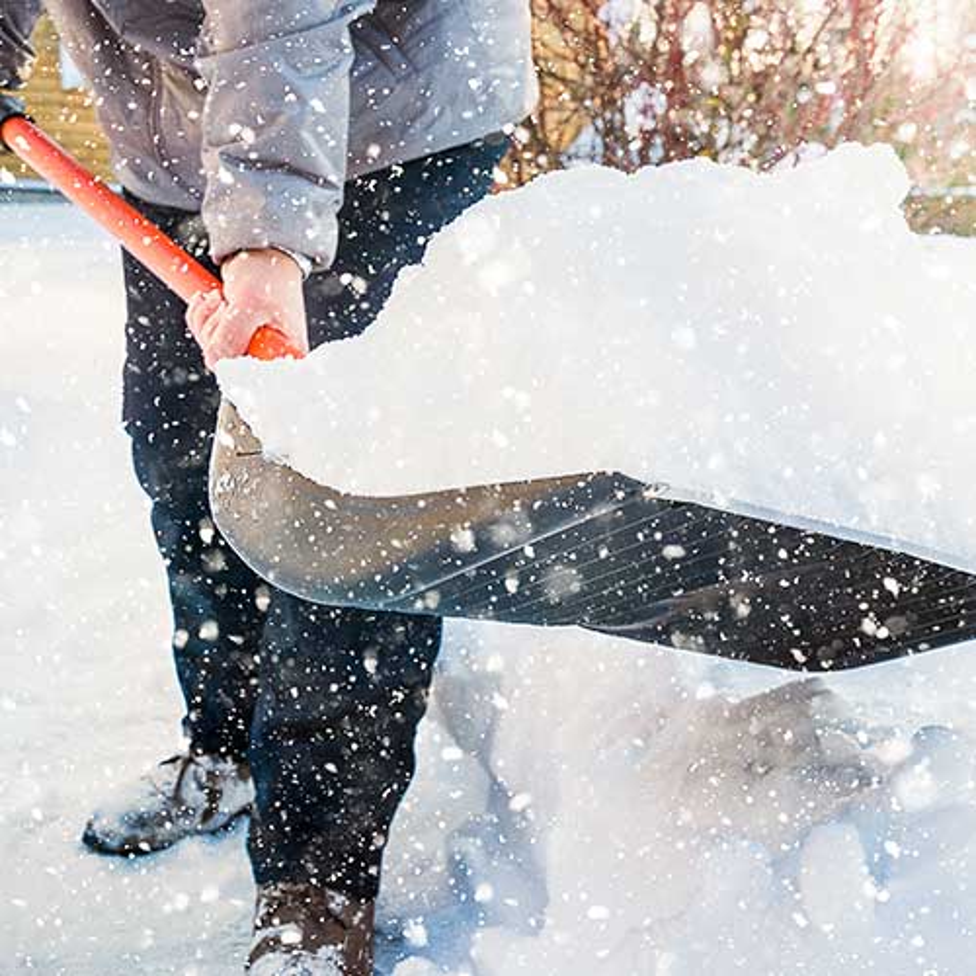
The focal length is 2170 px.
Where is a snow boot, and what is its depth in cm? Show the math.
Pixel: (172, 805)
Edges: (82, 842), (248, 773)
Size in pixels = √((248 − 82)² + (842 − 773)²) = 180 px
Real size ≈ 23.0 cm
Distance = focal length × real size / size in pixels = 2170 × 23.0 / 180 = 277.3 cm
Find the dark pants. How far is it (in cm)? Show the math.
Pixel: (266, 635)
Edges: (289, 875), (348, 184)
Size in pixels = √((348 − 289)² + (875 − 184)²) = 694 px
Real size ≈ 78.5 cm
Distance = focal length × real size / size in pixels = 2170 × 78.5 / 694 = 245.5 cm
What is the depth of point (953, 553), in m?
2.011
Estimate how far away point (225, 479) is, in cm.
215.9
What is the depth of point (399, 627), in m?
2.397
